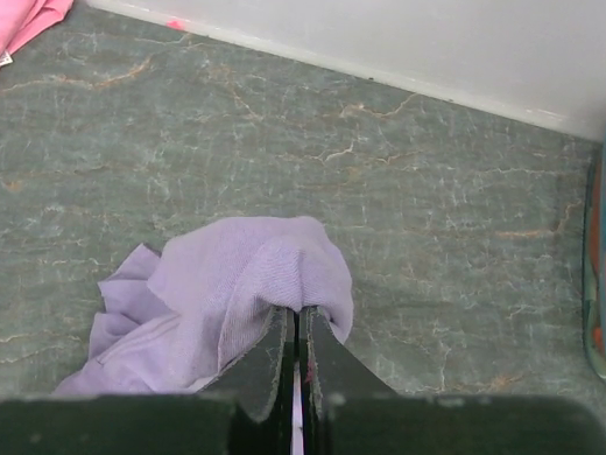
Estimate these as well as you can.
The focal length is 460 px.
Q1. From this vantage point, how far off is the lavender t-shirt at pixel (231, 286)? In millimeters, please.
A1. 149 mm

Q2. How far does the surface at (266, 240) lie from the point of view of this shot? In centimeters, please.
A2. 15.3 cm

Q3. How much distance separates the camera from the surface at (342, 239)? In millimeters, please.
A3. 516 mm

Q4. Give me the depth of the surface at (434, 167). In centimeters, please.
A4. 55.7 cm

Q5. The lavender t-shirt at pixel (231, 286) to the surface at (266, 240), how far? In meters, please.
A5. 0.019 m

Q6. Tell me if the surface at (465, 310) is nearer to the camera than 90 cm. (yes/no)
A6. yes

